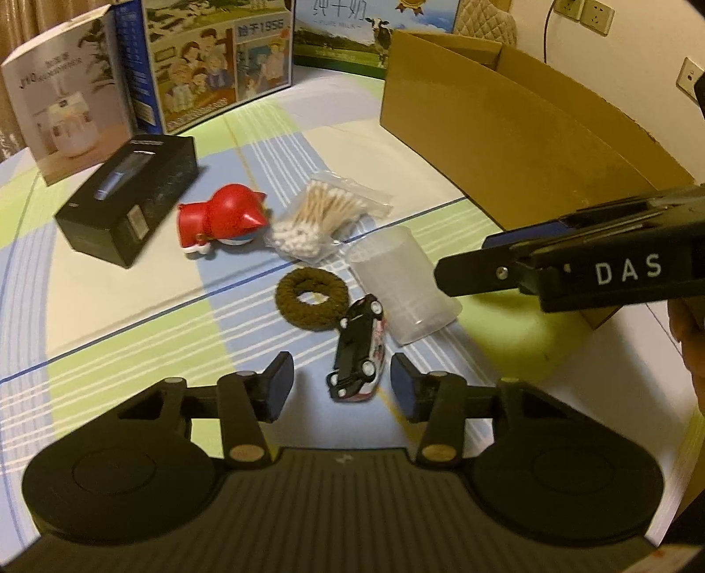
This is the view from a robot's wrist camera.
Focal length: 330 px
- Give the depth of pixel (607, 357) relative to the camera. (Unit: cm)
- 20.9 cm
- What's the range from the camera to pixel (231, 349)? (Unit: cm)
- 19.8 cm
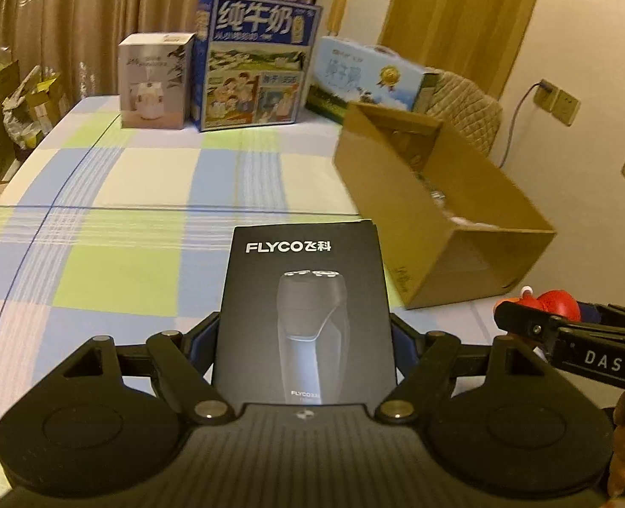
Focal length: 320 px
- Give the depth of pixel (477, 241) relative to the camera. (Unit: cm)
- 30.4 cm
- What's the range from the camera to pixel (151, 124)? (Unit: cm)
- 54.0 cm
